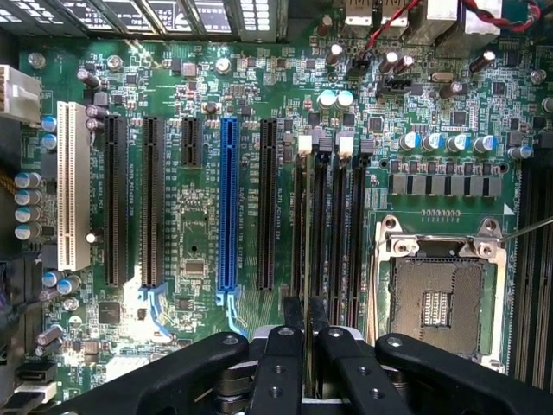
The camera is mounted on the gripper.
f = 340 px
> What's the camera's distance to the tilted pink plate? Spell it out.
No tilted pink plate in this image
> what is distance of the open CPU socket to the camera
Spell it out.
One hundred eighty-eight millimetres
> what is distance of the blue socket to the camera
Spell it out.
One hundred seventy-six millimetres
